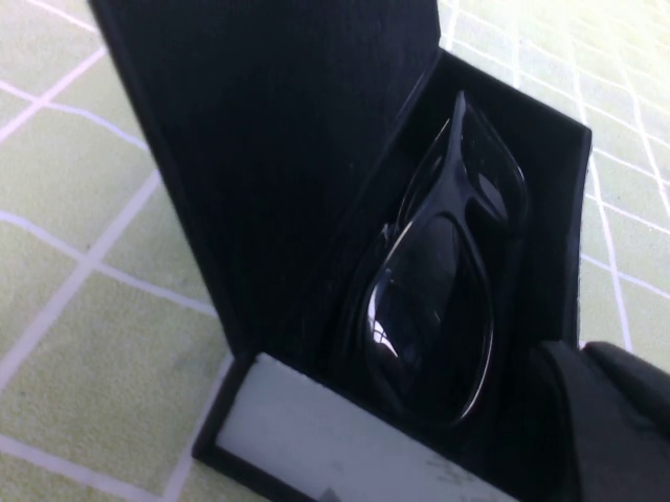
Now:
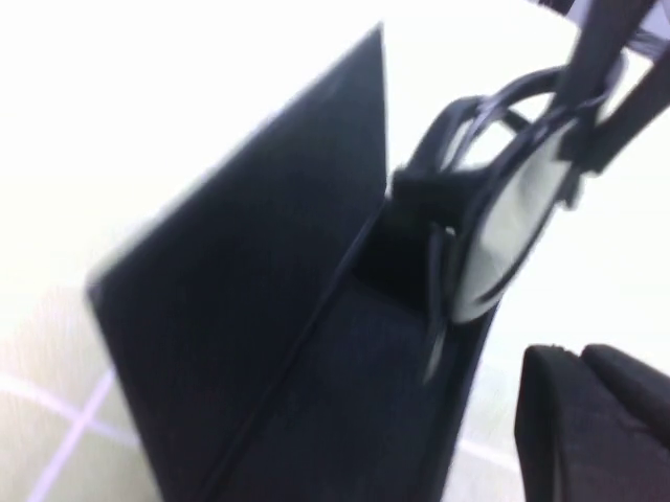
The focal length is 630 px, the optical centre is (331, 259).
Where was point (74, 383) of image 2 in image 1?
[76, 227]
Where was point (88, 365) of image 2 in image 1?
[93, 209]
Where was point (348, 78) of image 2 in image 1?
out of view
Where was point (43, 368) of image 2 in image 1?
[35, 206]
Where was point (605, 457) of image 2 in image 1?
on the gripper
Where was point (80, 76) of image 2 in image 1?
out of view
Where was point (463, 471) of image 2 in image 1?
hidden
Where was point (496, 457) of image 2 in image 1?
hidden
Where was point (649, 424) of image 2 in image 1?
on the gripper
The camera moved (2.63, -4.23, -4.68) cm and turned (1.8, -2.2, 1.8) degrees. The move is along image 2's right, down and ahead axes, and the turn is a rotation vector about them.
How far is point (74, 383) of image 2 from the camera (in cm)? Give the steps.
Match in image 1: (76, 227)
Lens distortion: small
Corrected for the turn = (76, 227) rotated by (-1.8, 2.2, -1.8) degrees = (103, 255)
Disparity in y = 255 - 383 = -128 px
Pixels from centre = 255 - 259 = -4 px
Depth = (focal length * move down - pixels from centre * move ahead) / disparity = (630 * (-4.23) - (-4) * (-4.68)) / (-128) = (-2664.9 - 18.72) / (-128) = -2683.62 / (-128) = 21.0 cm
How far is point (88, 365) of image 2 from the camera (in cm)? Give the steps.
Match in image 1: (93, 209)
Lens distortion: small
Corrected for the turn = (93, 209) rotated by (-1.8, 2.2, -1.8) degrees = (120, 236)
Disparity in y = 236 - 365 = -129 px
Pixels from centre = 236 - 259 = -23 px
Depth = (focal length * move down - pixels from centre * move ahead) / disparity = (630 * (-4.23) - (-23) * (-4.68)) / (-129) = (-2664.9 - 107.64) / (-129) = -2772.54 / (-129) = 21.5 cm
